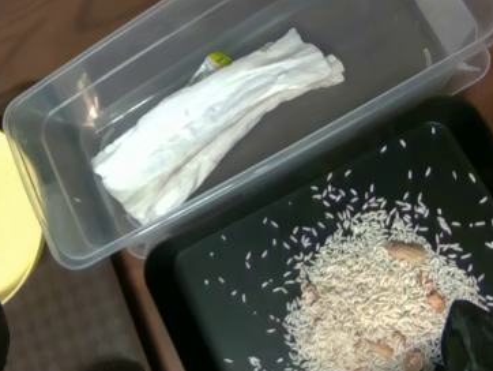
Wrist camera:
The lateral offset of the black tray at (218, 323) from the gripper fingertips is 0.2 centimeters left.
The white napkin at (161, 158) is positioned to the gripper's left.
The black tray lies at roughly 36.5 centimeters from the camera.
To be level with the white napkin, the gripper must still advance 25.1 centimeters.
